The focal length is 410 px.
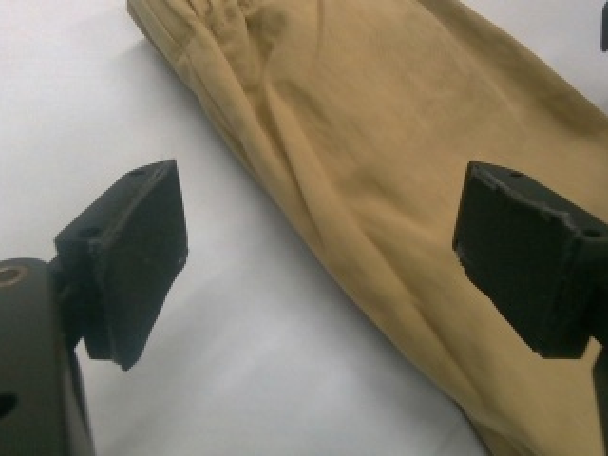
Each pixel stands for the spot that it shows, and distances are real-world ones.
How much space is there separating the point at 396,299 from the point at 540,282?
48 mm

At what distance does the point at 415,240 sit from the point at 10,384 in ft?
0.352

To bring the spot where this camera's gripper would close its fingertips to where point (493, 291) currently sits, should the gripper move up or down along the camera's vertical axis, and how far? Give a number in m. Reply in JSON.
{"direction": "down", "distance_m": 0.019}

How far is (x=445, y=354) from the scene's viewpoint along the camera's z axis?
12.2 centimetres

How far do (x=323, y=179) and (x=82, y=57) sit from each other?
0.126 m

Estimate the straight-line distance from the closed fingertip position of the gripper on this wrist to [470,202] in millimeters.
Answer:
39

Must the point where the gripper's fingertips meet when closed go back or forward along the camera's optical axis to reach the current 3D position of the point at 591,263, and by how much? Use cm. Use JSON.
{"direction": "back", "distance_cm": 3.5}

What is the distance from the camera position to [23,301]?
0.212ft

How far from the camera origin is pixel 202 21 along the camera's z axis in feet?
0.495

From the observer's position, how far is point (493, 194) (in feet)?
0.303

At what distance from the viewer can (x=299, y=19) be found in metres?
0.149

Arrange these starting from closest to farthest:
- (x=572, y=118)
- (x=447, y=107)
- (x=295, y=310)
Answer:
(x=295, y=310)
(x=447, y=107)
(x=572, y=118)

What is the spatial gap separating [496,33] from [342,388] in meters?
0.177

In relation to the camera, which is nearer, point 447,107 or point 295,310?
point 295,310

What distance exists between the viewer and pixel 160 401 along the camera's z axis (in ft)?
0.404

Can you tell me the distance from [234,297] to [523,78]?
0.170 metres

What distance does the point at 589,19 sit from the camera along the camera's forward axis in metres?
0.284

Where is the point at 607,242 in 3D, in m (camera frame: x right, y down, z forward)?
(0.052, 0.002, 0.071)

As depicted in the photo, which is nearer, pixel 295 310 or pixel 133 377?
pixel 133 377

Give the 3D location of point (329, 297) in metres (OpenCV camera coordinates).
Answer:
(0.009, 0.025, 0.151)

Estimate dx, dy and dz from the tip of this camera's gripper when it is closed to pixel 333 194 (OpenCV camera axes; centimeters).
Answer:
(0.7, -0.6, 2.1)

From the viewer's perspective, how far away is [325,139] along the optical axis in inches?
5.57

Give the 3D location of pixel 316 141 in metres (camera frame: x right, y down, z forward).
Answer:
(0.004, -0.030, 0.141)

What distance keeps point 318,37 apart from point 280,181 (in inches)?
2.27

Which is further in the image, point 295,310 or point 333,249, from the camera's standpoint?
point 295,310

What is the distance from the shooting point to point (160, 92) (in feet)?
0.580

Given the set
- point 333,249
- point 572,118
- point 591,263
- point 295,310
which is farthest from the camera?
point 572,118
